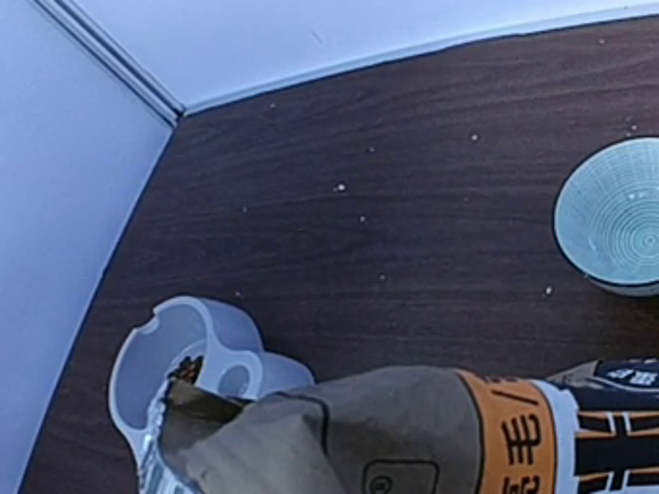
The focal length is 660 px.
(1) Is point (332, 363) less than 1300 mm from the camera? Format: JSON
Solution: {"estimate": true}
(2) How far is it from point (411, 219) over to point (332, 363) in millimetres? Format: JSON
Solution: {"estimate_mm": 139}
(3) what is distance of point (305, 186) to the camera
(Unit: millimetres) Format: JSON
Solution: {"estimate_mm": 669}
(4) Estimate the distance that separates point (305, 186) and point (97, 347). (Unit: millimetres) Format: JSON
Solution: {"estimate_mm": 315}
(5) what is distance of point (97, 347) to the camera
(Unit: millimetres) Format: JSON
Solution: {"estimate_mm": 742}
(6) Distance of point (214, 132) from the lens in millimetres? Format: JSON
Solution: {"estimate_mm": 850}
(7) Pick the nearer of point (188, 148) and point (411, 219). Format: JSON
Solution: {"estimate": "point (411, 219)"}
